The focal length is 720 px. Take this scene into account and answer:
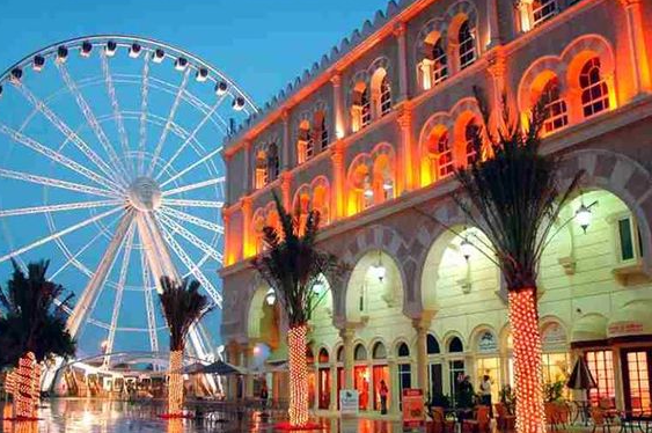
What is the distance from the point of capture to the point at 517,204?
15310 millimetres

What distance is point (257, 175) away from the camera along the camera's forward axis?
1561 inches

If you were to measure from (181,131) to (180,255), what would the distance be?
25.9 feet

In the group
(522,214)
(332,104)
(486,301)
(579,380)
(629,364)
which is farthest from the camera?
(332,104)

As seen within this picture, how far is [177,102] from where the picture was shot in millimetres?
43345

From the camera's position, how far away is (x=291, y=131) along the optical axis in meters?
36.2

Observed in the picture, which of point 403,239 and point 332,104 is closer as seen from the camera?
point 403,239

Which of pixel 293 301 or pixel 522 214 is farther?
pixel 293 301

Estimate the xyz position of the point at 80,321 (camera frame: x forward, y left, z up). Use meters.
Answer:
(41.71, 14.28, -6.10)

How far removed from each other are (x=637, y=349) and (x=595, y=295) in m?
2.04

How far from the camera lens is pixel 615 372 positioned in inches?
883

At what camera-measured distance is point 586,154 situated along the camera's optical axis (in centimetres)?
1970

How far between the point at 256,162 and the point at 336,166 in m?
9.50

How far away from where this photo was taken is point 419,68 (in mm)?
27313

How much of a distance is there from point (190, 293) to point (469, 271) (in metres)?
12.3

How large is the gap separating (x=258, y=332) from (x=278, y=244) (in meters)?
14.1

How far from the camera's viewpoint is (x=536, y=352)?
49.0ft

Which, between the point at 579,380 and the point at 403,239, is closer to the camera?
the point at 579,380

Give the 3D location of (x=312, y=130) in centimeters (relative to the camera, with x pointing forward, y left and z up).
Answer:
(3452, 66, 410)

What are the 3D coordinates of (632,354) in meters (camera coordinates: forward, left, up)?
(22.22, -9.45, -4.26)

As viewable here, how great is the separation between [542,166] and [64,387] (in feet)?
210

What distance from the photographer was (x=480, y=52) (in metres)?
24.5

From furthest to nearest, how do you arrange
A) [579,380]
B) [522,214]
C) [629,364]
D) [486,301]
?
[486,301] → [629,364] → [579,380] → [522,214]
